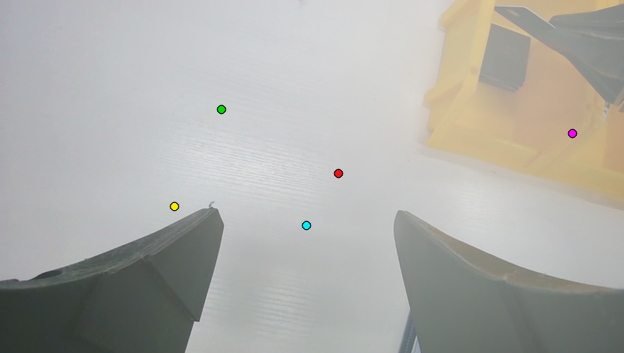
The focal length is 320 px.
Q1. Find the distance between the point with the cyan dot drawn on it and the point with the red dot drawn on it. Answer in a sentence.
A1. The distance from the point with the cyan dot drawn on it to the point with the red dot drawn on it is 5.9 cm.

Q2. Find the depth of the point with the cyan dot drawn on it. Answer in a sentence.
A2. In camera coordinates, the point with the cyan dot drawn on it has a depth of 30.1 cm.

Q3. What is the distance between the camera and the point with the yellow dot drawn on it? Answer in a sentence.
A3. The point with the yellow dot drawn on it appears at a camera distance of 28.2 cm.

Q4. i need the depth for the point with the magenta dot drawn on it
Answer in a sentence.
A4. The point with the magenta dot drawn on it appears at a camera distance of 27.6 cm.

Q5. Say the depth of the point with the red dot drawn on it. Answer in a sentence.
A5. The camera depth at the point with the red dot drawn on it is 31.1 cm.

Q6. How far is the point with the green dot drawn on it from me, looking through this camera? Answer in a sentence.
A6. Relative to the camera, the point with the green dot drawn on it sits at a depth of 29.6 cm.

